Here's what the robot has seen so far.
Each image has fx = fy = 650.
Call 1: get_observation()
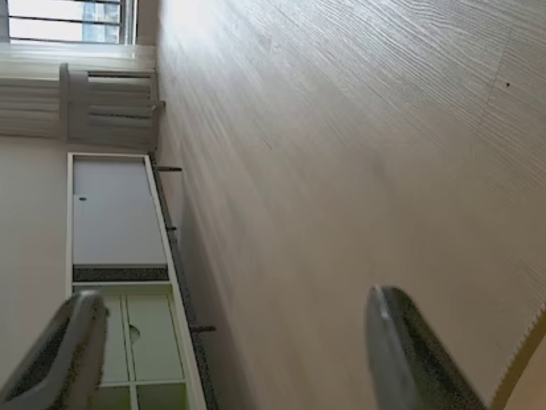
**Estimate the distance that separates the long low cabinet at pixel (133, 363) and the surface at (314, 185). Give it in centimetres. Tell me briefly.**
Approximately 77.4 cm.

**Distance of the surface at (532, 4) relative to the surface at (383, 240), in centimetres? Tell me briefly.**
approx 44.3 cm

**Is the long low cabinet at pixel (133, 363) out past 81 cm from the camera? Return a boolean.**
true

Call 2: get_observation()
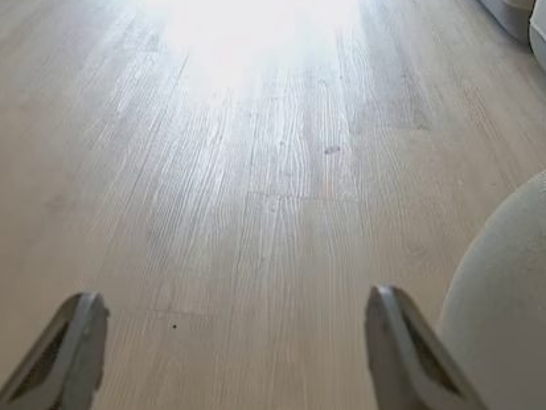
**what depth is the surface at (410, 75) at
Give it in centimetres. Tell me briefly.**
152.9 cm or so.

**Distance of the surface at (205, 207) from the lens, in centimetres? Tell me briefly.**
Close to 100.1 cm.

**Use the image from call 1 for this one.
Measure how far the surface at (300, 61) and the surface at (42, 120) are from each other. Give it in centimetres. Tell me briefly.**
275.9 cm or so.

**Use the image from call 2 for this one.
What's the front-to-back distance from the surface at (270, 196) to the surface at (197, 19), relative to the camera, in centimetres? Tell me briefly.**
71.4 cm more distance.

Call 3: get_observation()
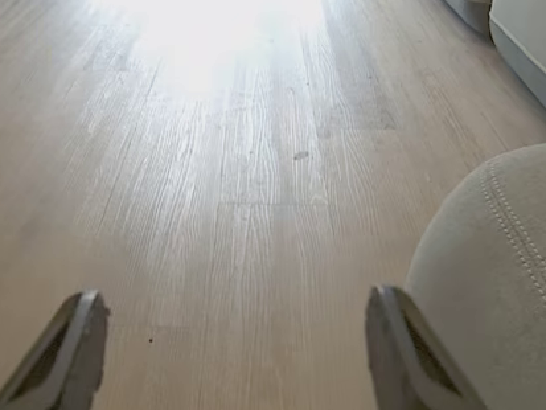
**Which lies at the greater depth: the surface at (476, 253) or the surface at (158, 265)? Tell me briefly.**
The farther one is the surface at (158, 265).

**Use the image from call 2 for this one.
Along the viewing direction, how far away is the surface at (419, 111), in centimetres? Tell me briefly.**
I'd estimate 136.3 cm.

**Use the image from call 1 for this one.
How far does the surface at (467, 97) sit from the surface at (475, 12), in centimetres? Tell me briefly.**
The distance is about 10.1 cm.

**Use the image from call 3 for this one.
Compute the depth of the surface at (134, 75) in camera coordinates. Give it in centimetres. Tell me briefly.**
That's 153.6 cm.

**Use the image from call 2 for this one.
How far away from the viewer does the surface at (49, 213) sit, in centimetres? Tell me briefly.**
It's 95.4 cm away.

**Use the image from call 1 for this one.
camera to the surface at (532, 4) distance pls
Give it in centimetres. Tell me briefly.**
Roughly 70.0 cm from the viewpoint.

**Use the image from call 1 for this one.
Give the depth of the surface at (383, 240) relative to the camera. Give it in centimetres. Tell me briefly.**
I'd estimate 104.1 cm.

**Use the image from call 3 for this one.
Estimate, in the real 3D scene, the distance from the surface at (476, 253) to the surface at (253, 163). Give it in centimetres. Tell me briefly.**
Roughly 75.9 cm in a straight line.

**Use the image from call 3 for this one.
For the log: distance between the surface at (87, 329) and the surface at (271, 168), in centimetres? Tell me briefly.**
It comes to 107.0 cm.

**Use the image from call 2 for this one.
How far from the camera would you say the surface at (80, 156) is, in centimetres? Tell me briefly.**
The depth is 110.5 cm.

